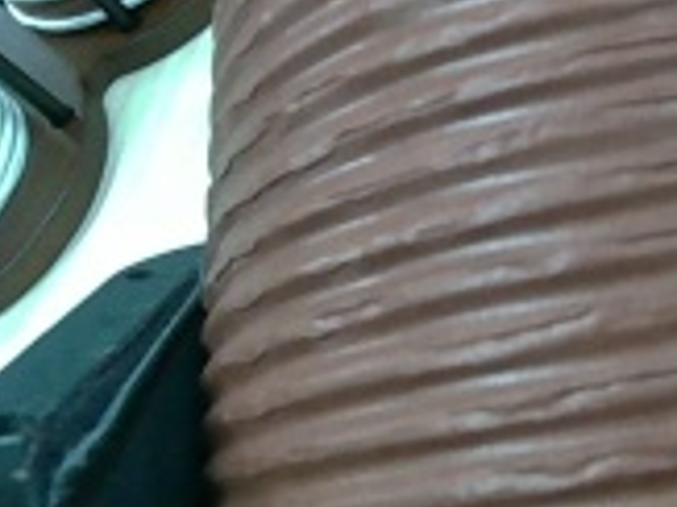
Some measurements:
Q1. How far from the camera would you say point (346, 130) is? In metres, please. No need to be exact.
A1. 0.06 m

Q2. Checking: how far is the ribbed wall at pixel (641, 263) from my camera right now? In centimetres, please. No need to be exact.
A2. 5 cm

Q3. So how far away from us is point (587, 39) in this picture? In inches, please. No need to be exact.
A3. 2 in

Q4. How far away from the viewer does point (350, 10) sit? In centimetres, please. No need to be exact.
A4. 6 cm

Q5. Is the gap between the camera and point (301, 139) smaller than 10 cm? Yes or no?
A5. Yes

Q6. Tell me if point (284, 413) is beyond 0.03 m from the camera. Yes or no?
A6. Yes

